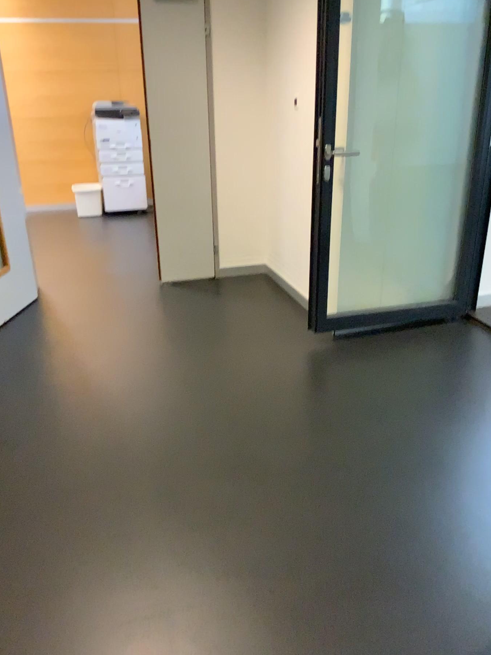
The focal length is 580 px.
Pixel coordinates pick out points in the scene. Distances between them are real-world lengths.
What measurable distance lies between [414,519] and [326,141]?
6.28 feet

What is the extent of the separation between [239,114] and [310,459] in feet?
9.26

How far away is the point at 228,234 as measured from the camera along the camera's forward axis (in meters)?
4.56

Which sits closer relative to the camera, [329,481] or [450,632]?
[450,632]

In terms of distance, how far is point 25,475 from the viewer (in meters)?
2.31

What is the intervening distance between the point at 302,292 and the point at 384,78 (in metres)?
1.49

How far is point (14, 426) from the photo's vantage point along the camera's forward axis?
8.72ft

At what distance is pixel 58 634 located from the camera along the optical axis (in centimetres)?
163

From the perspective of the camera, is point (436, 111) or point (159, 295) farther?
point (159, 295)

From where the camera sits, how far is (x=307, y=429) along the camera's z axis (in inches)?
101

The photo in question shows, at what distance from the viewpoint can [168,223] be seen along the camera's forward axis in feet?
14.3

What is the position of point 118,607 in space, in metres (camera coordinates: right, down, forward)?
(-0.37, 0.82, 1.71)

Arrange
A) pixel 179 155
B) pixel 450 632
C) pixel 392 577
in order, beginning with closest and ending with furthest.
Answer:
pixel 450 632, pixel 392 577, pixel 179 155

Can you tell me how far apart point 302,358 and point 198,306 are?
1119 mm

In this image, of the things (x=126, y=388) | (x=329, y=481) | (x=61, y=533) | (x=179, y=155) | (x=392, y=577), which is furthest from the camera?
(x=179, y=155)

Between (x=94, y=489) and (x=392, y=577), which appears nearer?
(x=392, y=577)

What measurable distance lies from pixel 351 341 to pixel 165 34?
2.39 meters

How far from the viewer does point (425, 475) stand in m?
2.22

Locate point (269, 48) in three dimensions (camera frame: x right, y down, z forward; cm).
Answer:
(17, -195, 406)

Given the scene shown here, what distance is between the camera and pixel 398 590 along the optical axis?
1727mm

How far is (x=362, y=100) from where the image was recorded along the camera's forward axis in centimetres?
299

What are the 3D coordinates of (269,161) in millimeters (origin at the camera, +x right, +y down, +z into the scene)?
(180, -1254, 4374)

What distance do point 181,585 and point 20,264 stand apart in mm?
2761
